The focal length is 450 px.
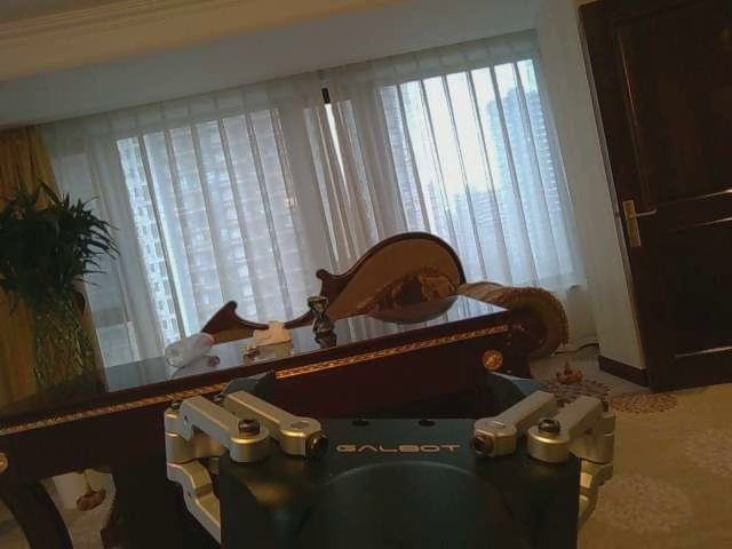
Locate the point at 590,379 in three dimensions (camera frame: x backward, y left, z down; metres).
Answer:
(-2.627, -1.350, 0.597)

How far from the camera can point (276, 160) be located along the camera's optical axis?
3101mm

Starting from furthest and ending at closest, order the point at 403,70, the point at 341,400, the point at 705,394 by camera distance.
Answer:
1. the point at 403,70
2. the point at 705,394
3. the point at 341,400

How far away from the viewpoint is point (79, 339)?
244.6 centimetres

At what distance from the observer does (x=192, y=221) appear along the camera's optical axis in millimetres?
3094

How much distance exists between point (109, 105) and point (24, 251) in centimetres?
108.4

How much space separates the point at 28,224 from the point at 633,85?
3089mm

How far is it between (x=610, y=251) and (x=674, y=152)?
0.553 metres

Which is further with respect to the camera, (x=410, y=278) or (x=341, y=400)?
(x=410, y=278)

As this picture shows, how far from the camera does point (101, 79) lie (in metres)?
2.391

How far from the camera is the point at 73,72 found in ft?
7.407

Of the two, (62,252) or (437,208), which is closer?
(62,252)

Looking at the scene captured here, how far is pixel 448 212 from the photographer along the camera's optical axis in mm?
3150

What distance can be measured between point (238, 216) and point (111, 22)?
130.7 cm

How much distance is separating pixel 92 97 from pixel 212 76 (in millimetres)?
715

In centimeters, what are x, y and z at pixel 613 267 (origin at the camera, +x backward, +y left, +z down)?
(-238.7, -134.9, -6.0)

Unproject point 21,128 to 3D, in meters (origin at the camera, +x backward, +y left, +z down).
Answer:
(-2.879, 2.223, -0.977)

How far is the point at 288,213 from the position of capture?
3.117 meters

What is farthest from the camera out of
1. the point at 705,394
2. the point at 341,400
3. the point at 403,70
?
the point at 403,70

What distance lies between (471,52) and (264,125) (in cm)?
153.3

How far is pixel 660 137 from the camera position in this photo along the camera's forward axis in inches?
84.50

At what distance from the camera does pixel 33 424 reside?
0.931 meters

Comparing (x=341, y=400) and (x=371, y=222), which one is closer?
(x=341, y=400)
